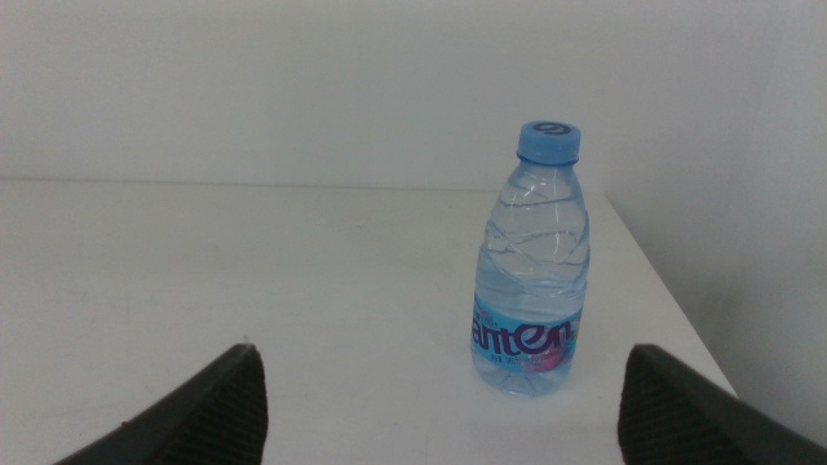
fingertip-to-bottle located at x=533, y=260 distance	217 millimeters
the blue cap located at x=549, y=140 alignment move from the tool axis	63 millimeters to the right / 10 millimeters up
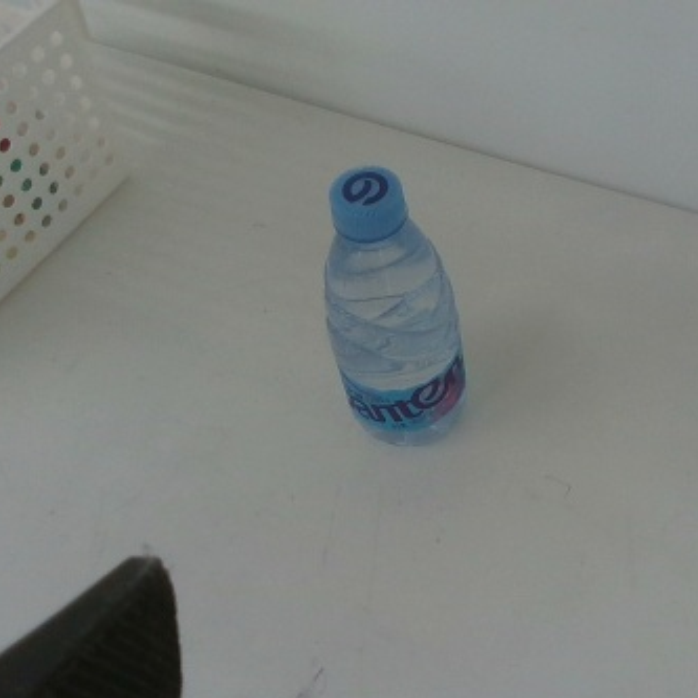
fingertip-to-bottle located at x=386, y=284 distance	313 millimeters
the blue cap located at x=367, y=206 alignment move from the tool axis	26 millimeters to the left / 1 millimeter up
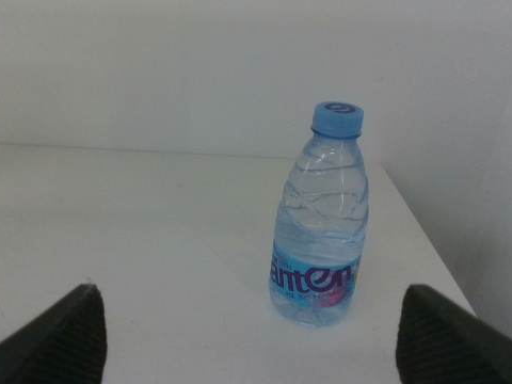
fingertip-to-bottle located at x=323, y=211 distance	218 millimeters
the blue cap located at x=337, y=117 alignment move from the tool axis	62 millimeters to the right / 9 millimeters up
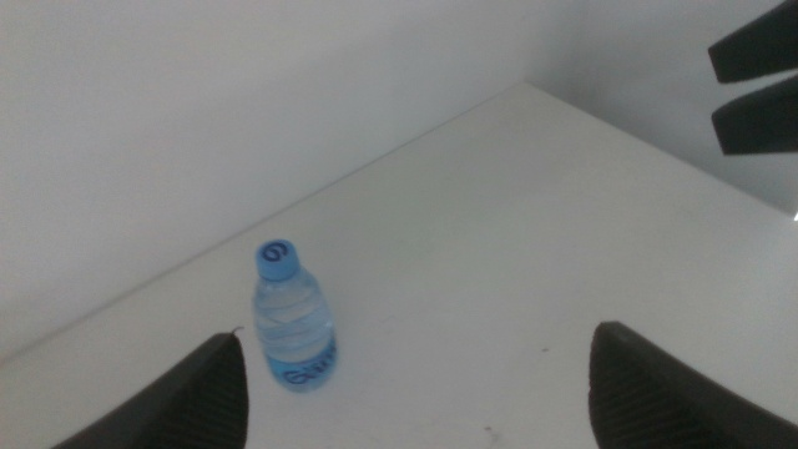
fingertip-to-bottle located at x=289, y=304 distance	347 millimeters
